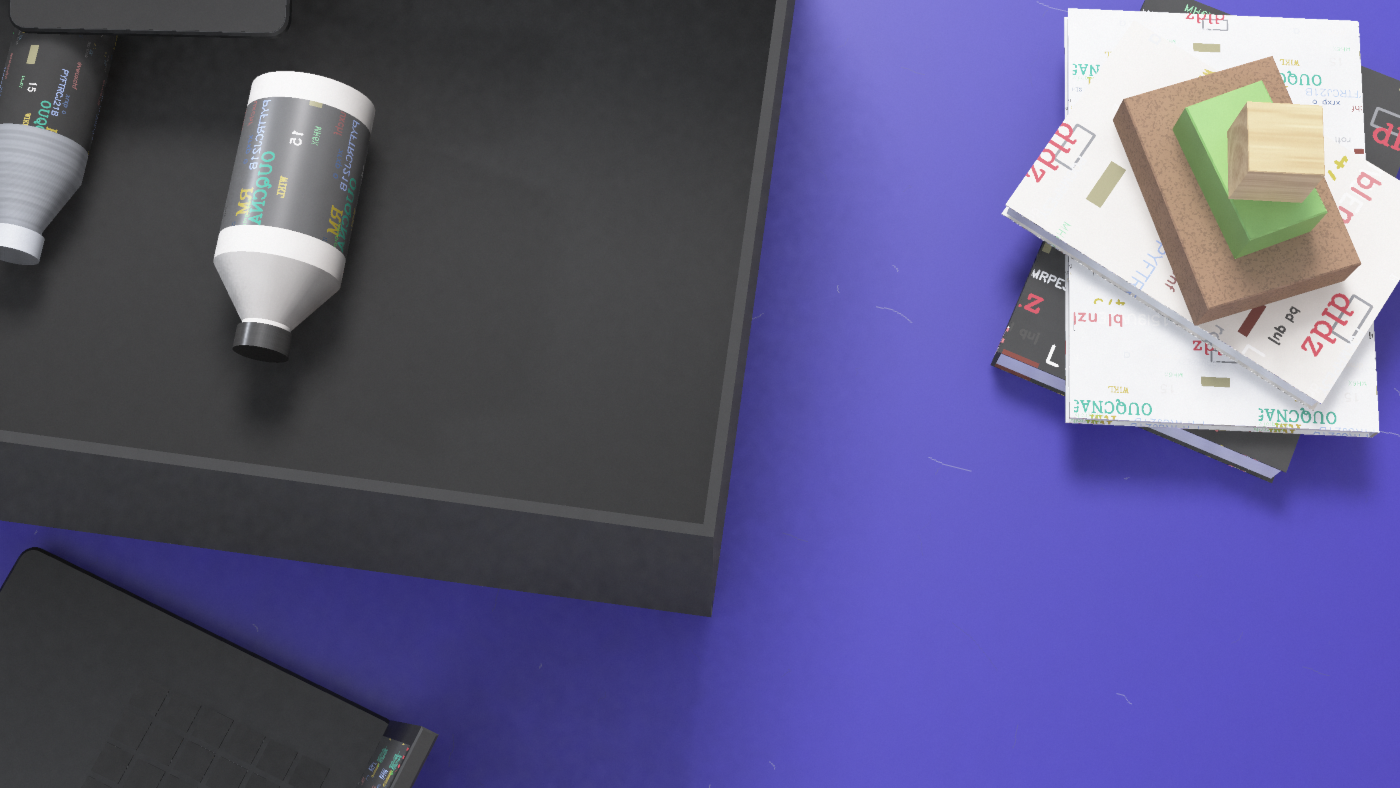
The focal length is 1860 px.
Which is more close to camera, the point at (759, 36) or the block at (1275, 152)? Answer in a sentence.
Looking at the point at (759, 36) and the block at (1275, 152), the camera sits closer to the block at (1275, 152).
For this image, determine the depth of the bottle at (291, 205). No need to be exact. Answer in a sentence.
From where the picture was taken, the bottle at (291, 205) is about 98 centimetres away.
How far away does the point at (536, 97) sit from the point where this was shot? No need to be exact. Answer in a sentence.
The picture puts the point at (536, 97) at a depth of 107 centimetres.
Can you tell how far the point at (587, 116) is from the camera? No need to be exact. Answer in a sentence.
The picture puts the point at (587, 116) at a depth of 107 centimetres.
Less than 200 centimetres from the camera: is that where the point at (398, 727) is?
Yes
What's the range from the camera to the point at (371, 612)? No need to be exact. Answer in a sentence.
The estimated depth of the point at (371, 612) from the camera is 99 centimetres.
